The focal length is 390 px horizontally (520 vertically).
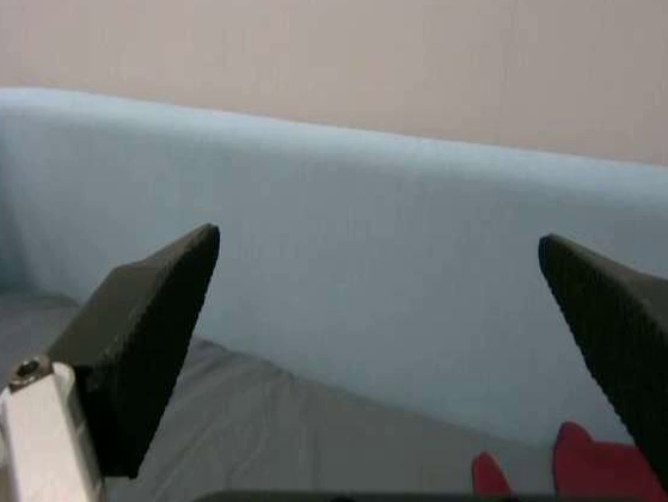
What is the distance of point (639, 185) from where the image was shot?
0.323m

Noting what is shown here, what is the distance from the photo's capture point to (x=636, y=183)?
32.4cm

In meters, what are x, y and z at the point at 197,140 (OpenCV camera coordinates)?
(-0.157, -0.096, 0.449)

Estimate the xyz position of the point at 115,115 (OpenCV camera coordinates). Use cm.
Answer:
(-27.3, -12.7, 48.5)

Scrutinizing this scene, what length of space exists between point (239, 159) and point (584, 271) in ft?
1.270

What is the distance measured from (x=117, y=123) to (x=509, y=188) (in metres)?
0.456

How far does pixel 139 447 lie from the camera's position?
0.269 ft

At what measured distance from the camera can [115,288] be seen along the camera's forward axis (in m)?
0.090

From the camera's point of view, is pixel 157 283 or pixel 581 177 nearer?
pixel 157 283

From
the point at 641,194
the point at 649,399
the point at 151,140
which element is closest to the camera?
the point at 649,399

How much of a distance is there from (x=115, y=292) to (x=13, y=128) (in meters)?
0.611

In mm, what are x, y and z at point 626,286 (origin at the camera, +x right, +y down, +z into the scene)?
(66, 6, 86)

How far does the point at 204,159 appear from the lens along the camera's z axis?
0.450 m

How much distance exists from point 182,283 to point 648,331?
0.347ft

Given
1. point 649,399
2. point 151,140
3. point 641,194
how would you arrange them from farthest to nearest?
point 151,140 > point 641,194 > point 649,399

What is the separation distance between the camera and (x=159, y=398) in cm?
8.9

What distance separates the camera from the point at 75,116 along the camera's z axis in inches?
19.83

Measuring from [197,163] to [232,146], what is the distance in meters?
0.049

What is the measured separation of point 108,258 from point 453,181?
18.17 inches

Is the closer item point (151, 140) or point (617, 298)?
point (617, 298)

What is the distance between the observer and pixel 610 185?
0.330 meters

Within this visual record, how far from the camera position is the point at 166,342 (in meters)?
0.092
